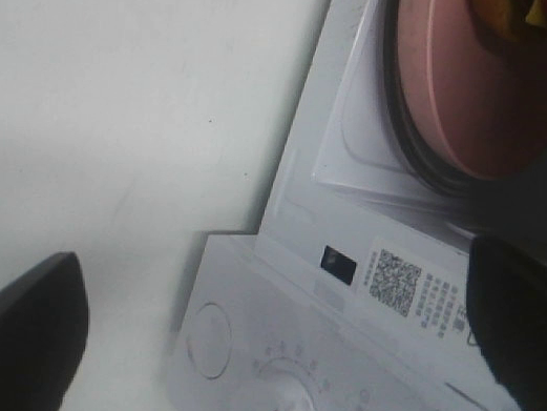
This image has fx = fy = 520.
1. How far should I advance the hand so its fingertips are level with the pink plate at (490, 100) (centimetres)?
roughly 21.1 centimetres
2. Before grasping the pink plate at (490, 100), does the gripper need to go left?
nope
